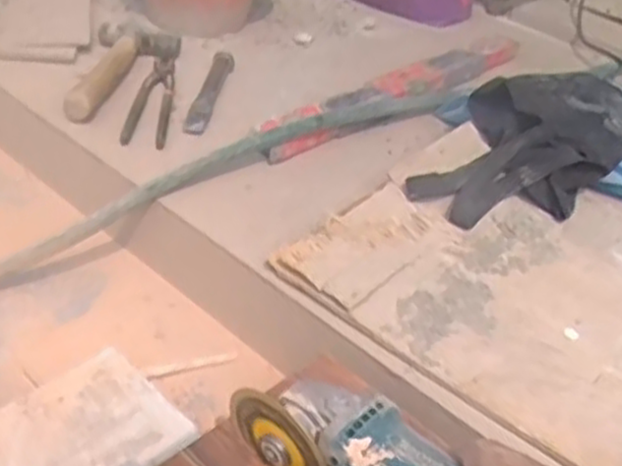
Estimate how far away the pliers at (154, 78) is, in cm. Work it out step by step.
Edge pixels: (173, 59), (156, 148)
Real span across the view ≈ 11.7 cm
Span in the image = √((173 - 156)² + (148 - 59)²) = 91 px
Focal length ≈ 780 px
Depth = focal length · real span / span in the image = 780 · 11.7 / 91 = 100.3 cm
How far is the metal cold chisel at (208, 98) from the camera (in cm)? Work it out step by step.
Edge pixels: (228, 52), (190, 133)
Real span across the view ≈ 11.9 cm
Span in the image = √((228 - 190)² + (133 - 52)²) = 89 px
Depth = focal length · real span / span in the image = 780 · 11.9 / 89 = 104.3 cm
